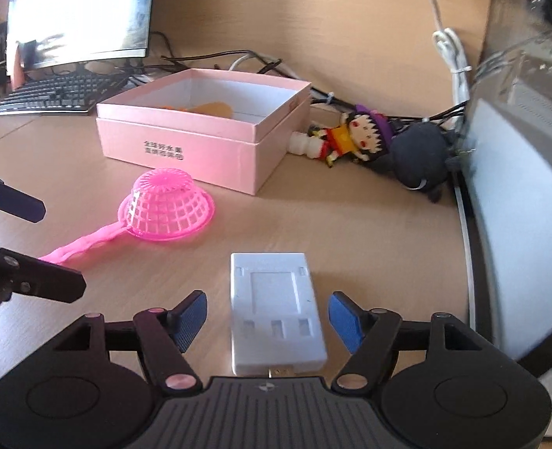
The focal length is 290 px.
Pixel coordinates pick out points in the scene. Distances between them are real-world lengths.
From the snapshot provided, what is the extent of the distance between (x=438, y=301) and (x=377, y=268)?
0.054 m

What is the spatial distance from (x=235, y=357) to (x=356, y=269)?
0.114 meters

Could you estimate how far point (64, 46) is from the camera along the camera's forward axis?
43.0 centimetres

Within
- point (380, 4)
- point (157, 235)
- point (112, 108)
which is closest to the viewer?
point (157, 235)

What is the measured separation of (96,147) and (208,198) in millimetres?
195

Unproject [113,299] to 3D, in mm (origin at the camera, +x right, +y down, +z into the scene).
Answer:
(-104, 48, 162)

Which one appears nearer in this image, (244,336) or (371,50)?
(244,336)

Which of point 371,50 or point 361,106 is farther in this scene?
point 371,50

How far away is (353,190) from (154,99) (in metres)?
0.270

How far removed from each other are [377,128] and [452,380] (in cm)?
31.9

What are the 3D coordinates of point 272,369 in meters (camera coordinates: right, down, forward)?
(-0.001, 0.064, 0.118)

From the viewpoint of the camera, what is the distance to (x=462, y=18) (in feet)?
0.892

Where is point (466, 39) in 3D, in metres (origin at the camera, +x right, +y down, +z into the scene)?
(0.275, -0.266, 0.287)

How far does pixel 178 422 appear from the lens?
0.043 m

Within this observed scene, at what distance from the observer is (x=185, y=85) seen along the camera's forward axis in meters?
0.380

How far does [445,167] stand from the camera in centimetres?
25.3

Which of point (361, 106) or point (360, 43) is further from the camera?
point (360, 43)

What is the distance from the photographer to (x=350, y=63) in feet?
1.298

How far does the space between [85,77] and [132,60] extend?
11.1cm

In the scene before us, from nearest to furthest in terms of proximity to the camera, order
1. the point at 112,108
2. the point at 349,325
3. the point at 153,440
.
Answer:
the point at 153,440
the point at 349,325
the point at 112,108

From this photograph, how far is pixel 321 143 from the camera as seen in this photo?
31.0 centimetres

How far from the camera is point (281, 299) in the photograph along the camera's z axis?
0.144 metres

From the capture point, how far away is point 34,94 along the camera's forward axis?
42.4 centimetres
